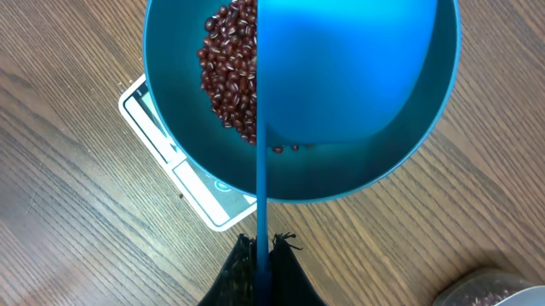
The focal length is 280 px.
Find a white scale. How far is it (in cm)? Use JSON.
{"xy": [222, 206], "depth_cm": 24.5}
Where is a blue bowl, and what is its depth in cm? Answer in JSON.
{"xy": [324, 172], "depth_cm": 18.1}
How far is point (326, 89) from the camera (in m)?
0.17
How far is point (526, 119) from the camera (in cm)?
23.5
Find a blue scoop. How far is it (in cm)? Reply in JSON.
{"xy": [343, 48], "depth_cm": 16.3}
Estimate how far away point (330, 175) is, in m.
0.17
